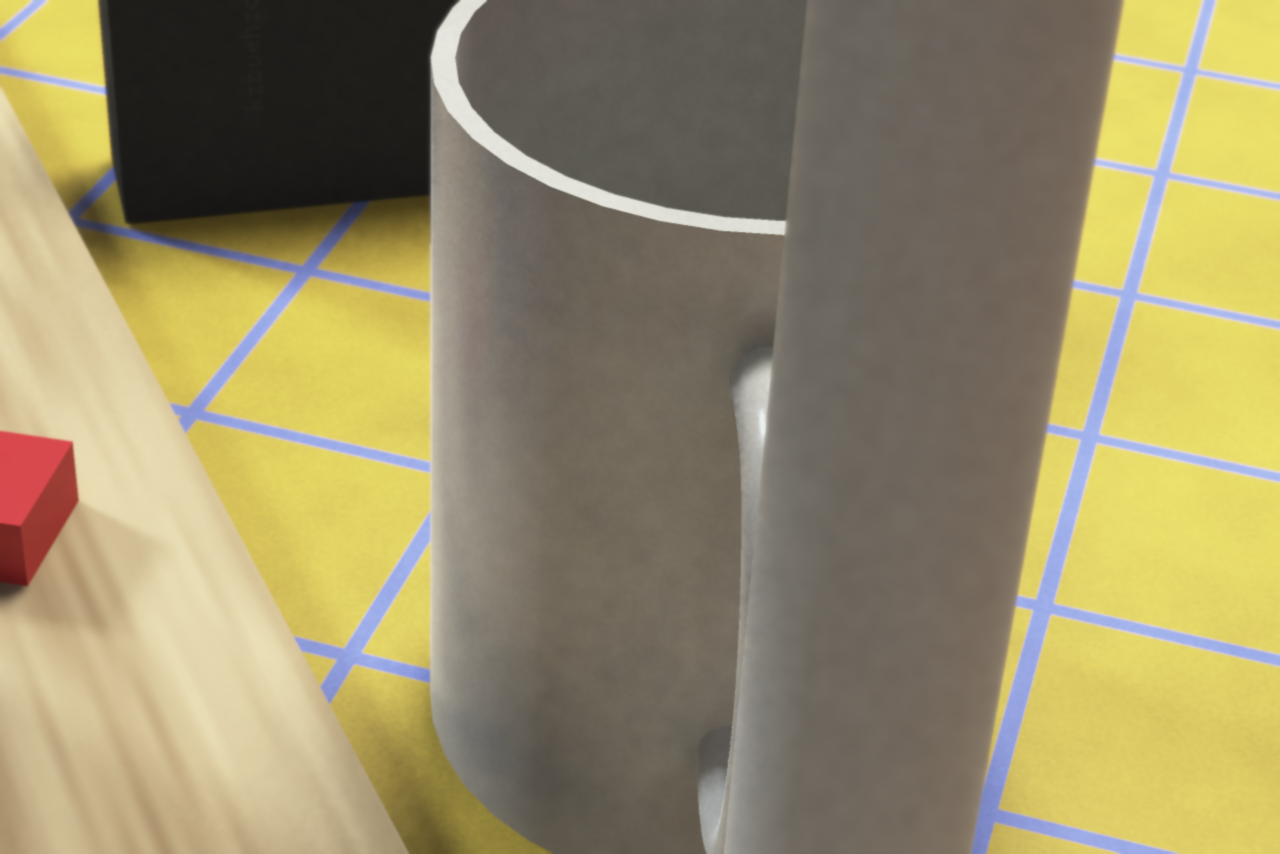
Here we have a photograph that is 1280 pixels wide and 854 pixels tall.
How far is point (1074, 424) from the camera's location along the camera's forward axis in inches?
17.29

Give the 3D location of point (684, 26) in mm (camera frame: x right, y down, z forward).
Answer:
(6, -57, 353)

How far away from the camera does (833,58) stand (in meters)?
0.15

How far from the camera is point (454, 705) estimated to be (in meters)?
0.35

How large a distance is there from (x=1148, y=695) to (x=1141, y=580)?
0.03 metres

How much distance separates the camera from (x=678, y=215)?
28.4cm

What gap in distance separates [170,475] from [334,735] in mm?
66

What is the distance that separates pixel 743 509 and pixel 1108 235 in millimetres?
236

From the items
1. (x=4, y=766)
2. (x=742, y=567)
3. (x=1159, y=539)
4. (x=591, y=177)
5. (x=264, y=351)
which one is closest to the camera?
(x=742, y=567)

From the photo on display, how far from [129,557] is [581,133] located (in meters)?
0.09

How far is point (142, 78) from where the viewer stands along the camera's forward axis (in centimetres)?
46.0

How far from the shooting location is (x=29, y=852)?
324 millimetres

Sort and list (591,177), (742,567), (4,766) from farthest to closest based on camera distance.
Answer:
1. (591,177)
2. (4,766)
3. (742,567)

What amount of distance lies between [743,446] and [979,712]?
0.323 ft

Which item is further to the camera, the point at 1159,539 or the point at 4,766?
the point at 1159,539

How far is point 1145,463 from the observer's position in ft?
1.41

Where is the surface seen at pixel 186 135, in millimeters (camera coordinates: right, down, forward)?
(-85, -55, 469)

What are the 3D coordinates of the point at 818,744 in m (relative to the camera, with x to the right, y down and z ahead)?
(0.013, 0.023, 0.182)

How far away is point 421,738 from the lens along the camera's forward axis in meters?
0.36

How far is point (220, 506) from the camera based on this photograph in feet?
1.26

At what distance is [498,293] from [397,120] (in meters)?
0.18

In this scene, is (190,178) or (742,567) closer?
(742,567)

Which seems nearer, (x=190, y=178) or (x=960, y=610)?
(x=960, y=610)
